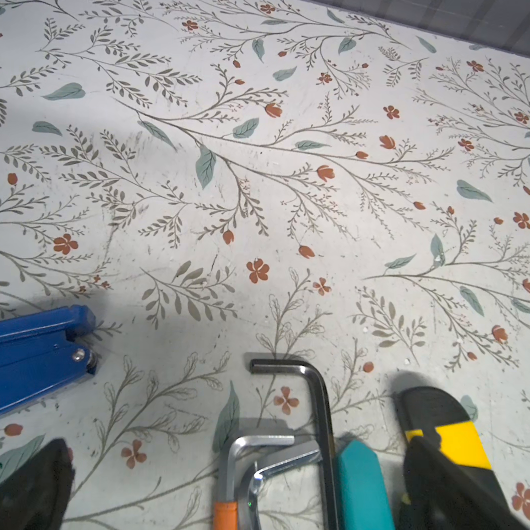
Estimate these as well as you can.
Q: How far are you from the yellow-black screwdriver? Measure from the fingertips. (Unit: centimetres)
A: 15
